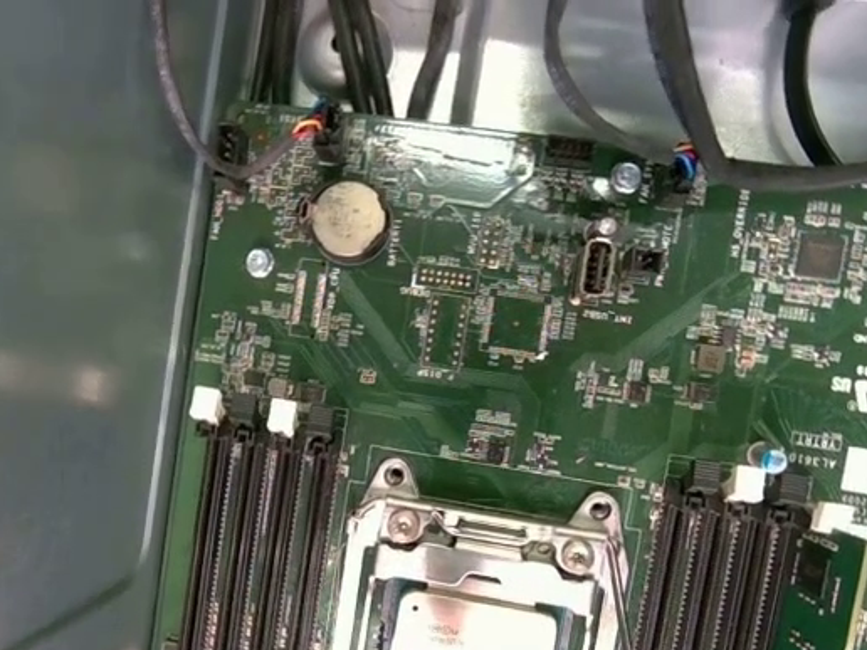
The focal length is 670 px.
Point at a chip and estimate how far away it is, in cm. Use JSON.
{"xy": [820, 256], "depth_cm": 17.0}
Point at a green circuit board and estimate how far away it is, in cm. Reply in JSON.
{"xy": [525, 393], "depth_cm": 17.9}
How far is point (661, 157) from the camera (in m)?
0.159
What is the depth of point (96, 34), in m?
0.127
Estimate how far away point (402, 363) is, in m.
0.182
